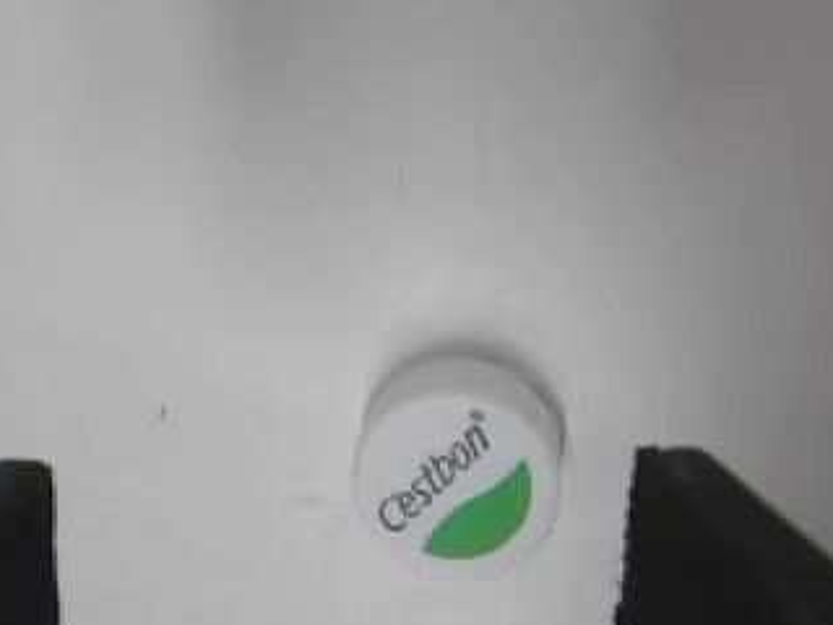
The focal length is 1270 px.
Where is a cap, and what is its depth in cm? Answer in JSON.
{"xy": [459, 462], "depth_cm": 18.7}
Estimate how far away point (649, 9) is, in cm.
17.6
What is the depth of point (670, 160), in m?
0.18
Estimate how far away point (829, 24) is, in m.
0.17
